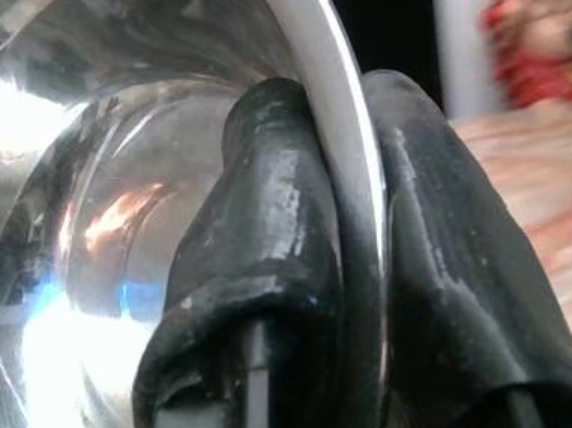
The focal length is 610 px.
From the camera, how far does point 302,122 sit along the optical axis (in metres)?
0.068

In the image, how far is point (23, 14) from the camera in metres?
0.126

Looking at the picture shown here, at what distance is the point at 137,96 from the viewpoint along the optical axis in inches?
5.28

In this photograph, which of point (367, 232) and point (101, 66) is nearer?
point (367, 232)

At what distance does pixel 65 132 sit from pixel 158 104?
0.99 inches

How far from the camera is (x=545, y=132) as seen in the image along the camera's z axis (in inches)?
36.69

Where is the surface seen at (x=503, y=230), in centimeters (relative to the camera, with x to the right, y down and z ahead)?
(2.3, 0.2, 6.2)

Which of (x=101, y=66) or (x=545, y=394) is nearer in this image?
(x=545, y=394)

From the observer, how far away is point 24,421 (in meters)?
0.141

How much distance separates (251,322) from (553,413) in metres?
0.036

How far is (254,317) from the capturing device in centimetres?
6.9

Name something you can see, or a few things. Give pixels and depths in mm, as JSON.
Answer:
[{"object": "shiny round steel bowl", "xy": [69, 214], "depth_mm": 145}]

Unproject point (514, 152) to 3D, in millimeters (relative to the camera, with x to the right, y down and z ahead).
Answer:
(331, -90, 849)

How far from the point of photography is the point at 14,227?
0.147 meters

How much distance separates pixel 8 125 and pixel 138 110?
32 mm

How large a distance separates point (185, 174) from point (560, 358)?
88 millimetres

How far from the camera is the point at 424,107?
2.72 inches
